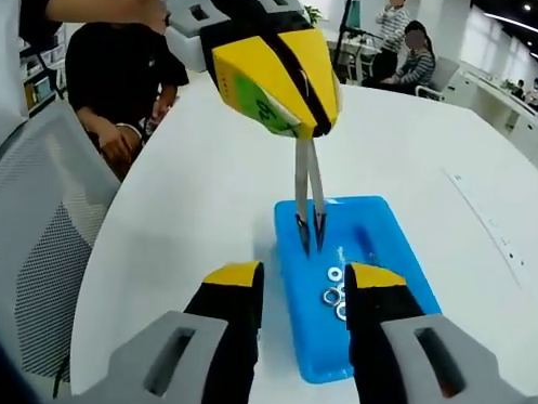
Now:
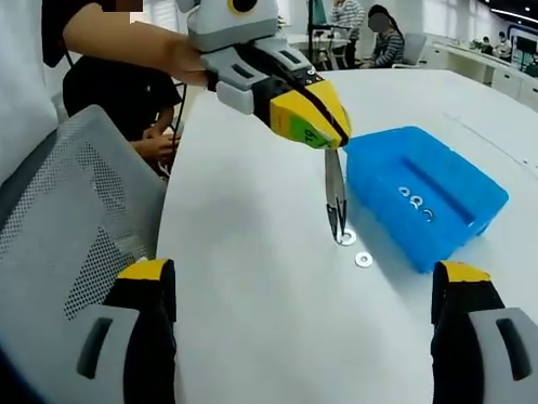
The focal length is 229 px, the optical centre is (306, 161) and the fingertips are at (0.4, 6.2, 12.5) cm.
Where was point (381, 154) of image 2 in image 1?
[337, 221]
